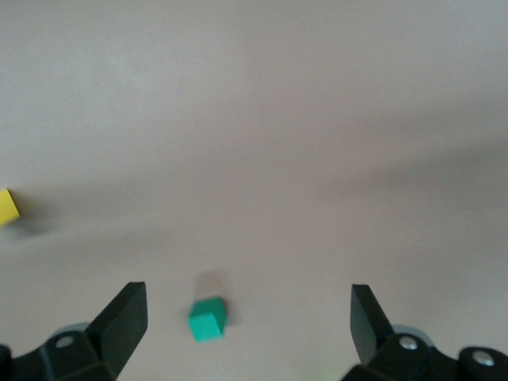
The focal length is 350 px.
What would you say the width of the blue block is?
0.064 meters.

